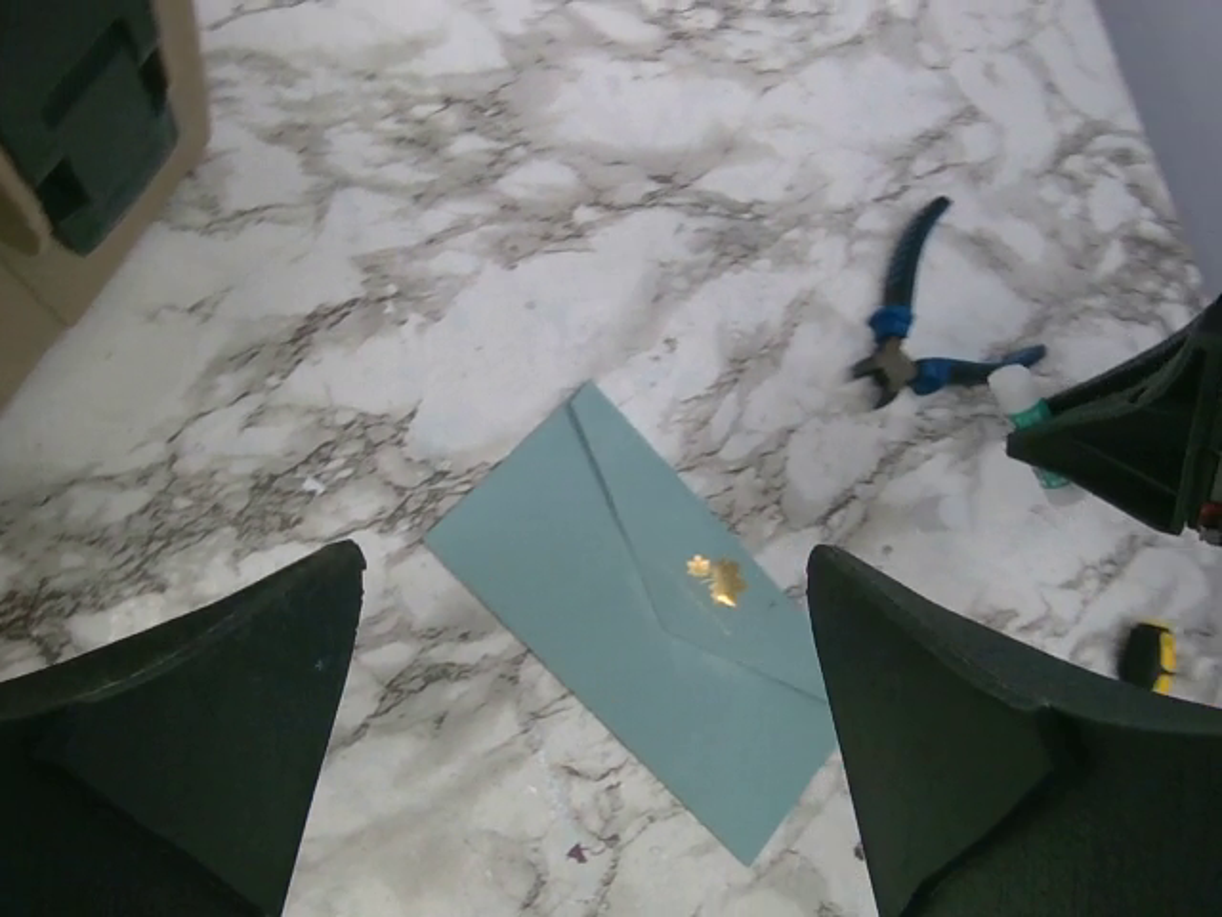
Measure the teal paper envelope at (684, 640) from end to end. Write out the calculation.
Physical size ≈ 22.0 cm
Edges: (505, 460), (814, 772)
Size in the image = √((814 − 505)² + (772 − 460)²) = 439 px
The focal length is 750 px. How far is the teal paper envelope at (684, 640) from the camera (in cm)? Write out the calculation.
Depth = focal length × physical size / size in the image = 750 × 22.0 / 439 = 37.6 cm
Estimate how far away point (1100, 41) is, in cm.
57.2
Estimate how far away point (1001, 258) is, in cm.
49.1
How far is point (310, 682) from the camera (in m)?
0.123
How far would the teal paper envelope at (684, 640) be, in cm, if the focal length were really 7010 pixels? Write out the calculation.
Depth = focal length × physical size / size in the image = 7010 × 22.0 / 439 = 351.3 cm
